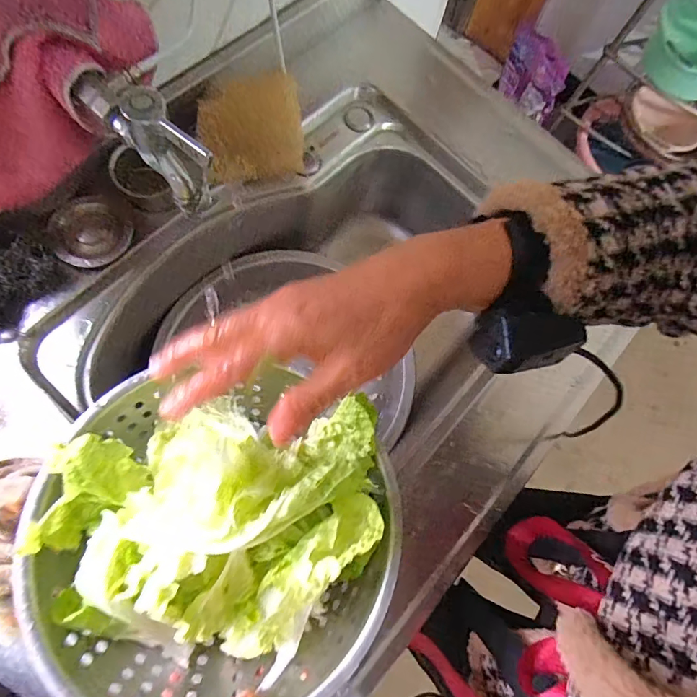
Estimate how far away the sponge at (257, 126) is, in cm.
50.8
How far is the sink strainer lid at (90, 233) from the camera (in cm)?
46.9
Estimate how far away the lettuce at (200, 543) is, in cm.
32.5
